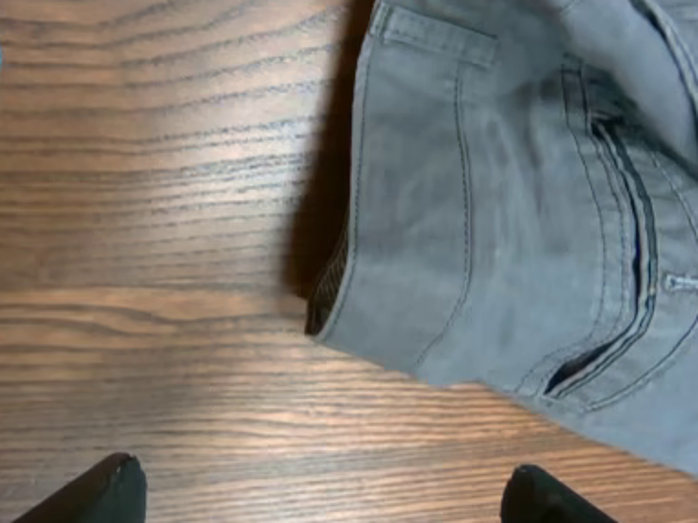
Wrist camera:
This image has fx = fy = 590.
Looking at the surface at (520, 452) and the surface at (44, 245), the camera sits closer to the surface at (44, 245).
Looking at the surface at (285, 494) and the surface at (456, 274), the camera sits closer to the surface at (456, 274).
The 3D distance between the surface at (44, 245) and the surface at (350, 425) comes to 135 mm.
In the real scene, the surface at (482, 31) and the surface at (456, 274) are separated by 93 mm, point to point.
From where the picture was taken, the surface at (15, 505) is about 207 mm away.
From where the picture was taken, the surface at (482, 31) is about 222 mm away.
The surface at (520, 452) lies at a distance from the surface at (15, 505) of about 209 mm.
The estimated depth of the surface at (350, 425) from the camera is 242 mm.
